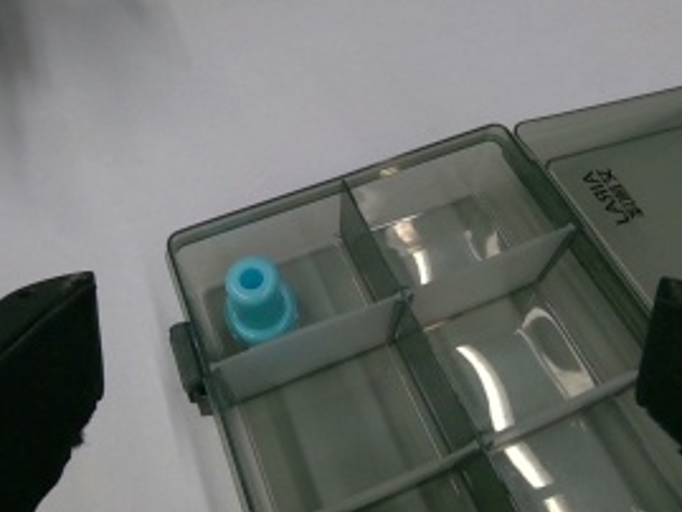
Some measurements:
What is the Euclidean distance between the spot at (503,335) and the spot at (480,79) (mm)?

135

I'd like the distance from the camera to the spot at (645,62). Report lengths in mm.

282

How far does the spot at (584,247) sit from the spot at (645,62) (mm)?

152

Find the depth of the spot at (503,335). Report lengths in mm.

211

